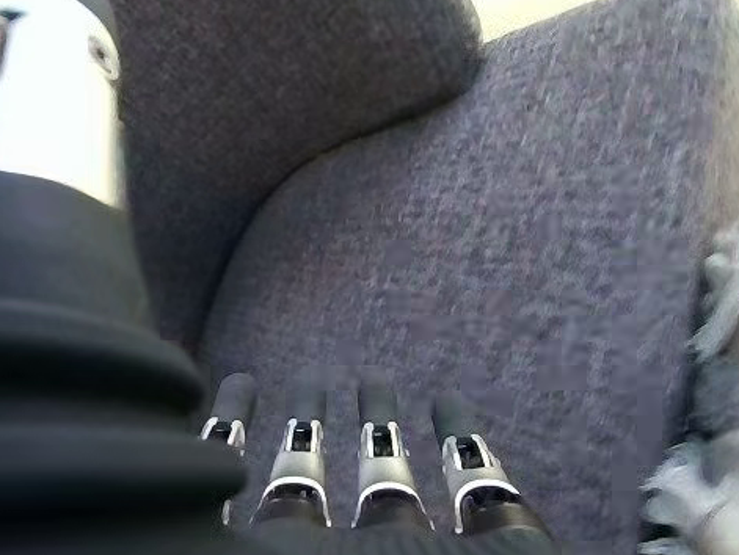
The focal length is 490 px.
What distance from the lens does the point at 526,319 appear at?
0.343 metres

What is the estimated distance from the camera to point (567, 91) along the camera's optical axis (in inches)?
15.71

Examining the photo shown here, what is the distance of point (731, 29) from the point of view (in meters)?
0.368

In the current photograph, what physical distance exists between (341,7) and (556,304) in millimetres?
316

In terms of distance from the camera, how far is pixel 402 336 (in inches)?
15.94

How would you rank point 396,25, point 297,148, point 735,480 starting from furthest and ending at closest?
point 297,148, point 396,25, point 735,480

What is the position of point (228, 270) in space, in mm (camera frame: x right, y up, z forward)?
(-212, 10, 705)

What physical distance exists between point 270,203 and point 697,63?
0.481m

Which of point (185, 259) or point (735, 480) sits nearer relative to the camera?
point (735, 480)

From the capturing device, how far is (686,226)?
322 millimetres

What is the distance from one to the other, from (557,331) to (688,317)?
0.074 meters

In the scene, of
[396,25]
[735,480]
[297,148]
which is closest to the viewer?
[735,480]

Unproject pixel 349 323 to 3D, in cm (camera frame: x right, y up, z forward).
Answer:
(-2.1, -4.4, 45.8)

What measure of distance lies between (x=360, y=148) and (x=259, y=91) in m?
0.129

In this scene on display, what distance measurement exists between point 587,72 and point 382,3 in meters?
0.177

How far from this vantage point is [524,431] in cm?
31.5

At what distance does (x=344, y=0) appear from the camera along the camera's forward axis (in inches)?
17.25

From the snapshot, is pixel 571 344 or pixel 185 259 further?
pixel 185 259

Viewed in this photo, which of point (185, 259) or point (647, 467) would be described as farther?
point (185, 259)

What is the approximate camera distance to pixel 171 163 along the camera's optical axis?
0.632 metres

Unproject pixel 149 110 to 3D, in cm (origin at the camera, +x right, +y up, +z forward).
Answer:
(-27.0, 20.4, 58.4)

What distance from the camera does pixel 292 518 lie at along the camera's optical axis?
99 mm

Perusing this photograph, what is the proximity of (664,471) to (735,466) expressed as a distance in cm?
3.5
